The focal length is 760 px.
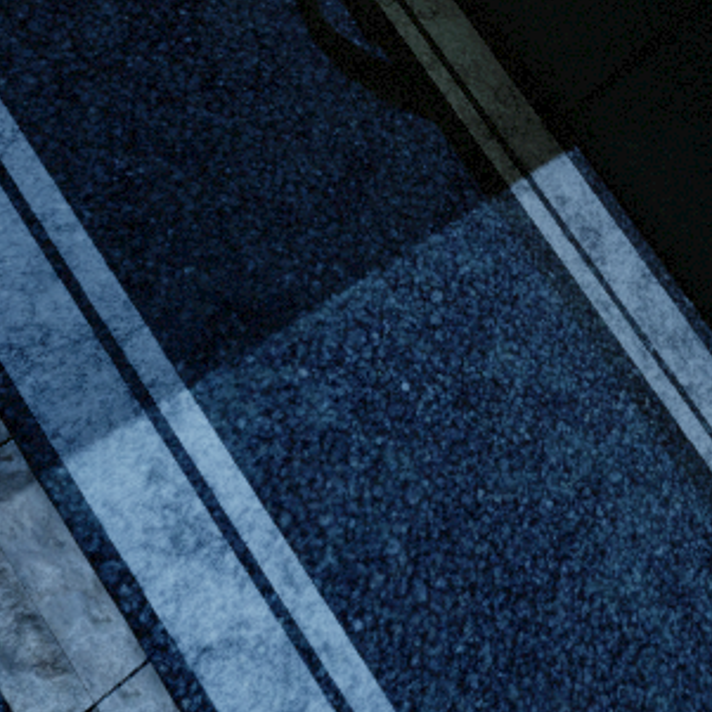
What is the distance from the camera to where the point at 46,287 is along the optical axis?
415 centimetres

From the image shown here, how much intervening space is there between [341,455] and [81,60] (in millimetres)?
2870

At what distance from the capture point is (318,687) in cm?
420

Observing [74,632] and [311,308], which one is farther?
[311,308]

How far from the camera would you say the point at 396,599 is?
4.46m

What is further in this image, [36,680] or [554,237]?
[554,237]

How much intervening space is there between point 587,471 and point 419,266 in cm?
177

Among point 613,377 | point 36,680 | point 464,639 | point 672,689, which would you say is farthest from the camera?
point 613,377

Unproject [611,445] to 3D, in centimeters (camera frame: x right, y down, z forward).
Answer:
(177, 58, 527)

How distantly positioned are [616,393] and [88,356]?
351 centimetres

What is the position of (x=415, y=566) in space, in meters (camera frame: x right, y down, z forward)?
(0.36, 1.16, 4.54)

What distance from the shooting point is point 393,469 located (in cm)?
463

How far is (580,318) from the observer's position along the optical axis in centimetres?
545

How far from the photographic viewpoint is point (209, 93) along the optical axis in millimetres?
4791

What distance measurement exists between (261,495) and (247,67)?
278 cm

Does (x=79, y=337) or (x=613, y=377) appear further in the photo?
(x=613, y=377)

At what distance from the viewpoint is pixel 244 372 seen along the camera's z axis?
4440 mm

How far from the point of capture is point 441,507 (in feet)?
15.4

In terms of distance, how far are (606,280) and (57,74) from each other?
4050mm

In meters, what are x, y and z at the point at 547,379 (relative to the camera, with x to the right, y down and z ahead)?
(1.33, 0.13, 5.21)

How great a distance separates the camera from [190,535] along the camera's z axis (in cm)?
414

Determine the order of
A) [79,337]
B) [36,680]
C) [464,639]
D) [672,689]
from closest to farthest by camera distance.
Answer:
[36,680] → [79,337] → [464,639] → [672,689]

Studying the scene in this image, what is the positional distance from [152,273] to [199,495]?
1261mm
